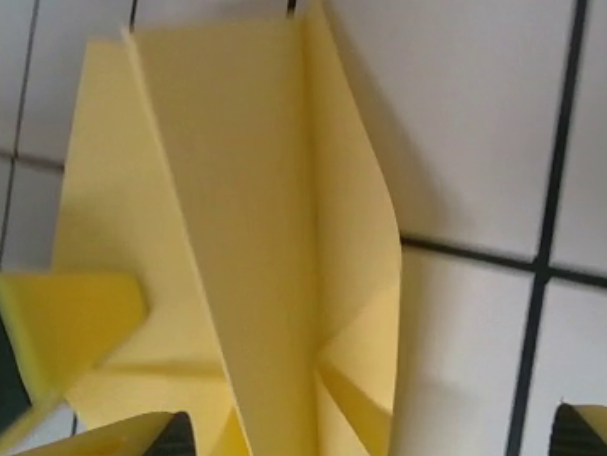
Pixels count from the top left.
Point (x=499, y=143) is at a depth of 0.162 meters.
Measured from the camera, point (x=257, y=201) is 0.170 meters away.
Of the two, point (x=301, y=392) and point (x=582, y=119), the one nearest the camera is point (x=582, y=119).
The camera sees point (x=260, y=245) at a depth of 0.170 meters.
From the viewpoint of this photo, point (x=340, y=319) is 0.188 meters away.
